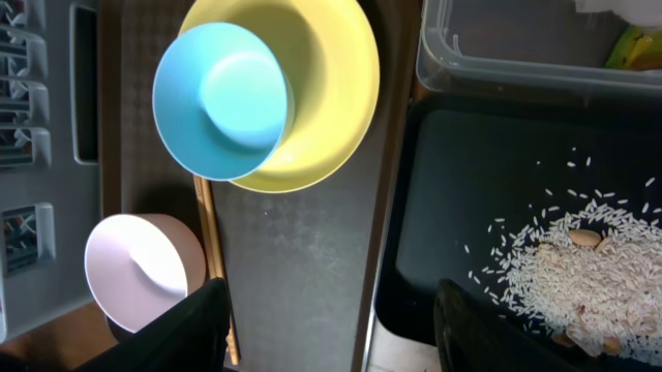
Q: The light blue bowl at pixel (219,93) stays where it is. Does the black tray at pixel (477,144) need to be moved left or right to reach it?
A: Left.
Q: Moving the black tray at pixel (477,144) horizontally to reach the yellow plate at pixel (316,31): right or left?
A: Left.
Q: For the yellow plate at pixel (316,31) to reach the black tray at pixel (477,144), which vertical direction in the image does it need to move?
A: Down.
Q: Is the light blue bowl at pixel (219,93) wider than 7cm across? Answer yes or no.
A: Yes.
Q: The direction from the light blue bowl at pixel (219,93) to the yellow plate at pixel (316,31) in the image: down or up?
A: Up.
